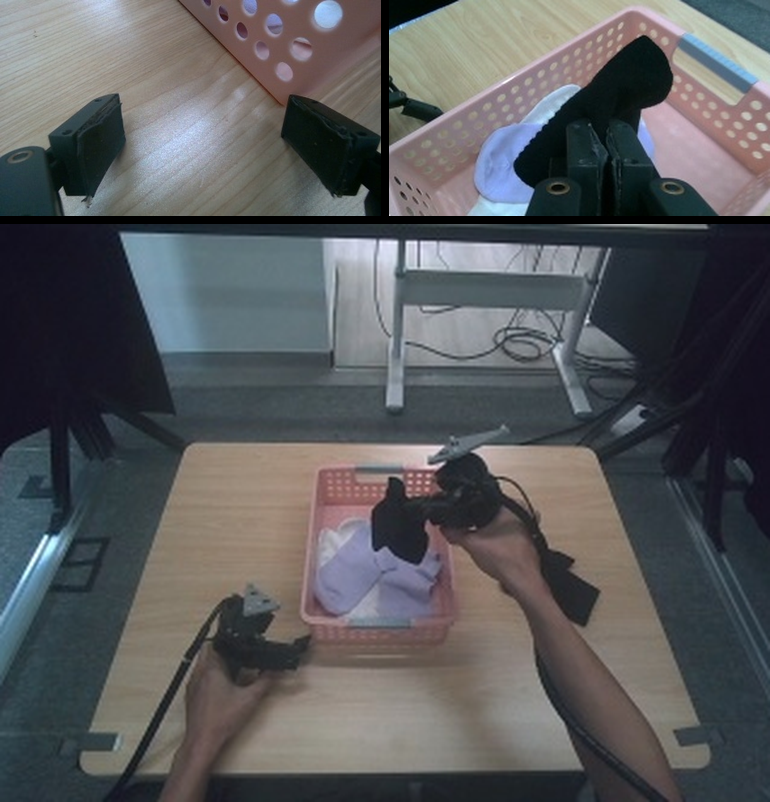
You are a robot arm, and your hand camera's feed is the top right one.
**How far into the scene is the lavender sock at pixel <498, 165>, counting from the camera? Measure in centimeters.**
About 28.3 cm.

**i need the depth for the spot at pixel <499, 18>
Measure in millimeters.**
About 434 mm.

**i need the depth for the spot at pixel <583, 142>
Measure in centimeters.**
About 8.9 cm.

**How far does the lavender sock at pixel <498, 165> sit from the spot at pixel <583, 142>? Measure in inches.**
About 8.5 in.

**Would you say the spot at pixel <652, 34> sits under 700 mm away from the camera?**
Yes.

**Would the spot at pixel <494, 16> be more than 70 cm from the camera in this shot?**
No.

